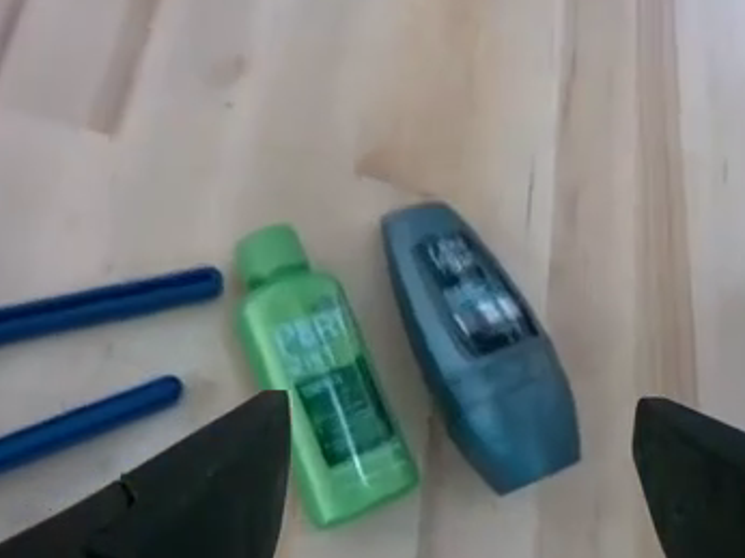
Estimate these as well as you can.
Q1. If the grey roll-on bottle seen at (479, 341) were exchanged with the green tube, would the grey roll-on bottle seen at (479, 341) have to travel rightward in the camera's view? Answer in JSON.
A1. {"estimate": "no"}

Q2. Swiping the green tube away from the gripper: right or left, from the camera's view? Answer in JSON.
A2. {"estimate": "left"}

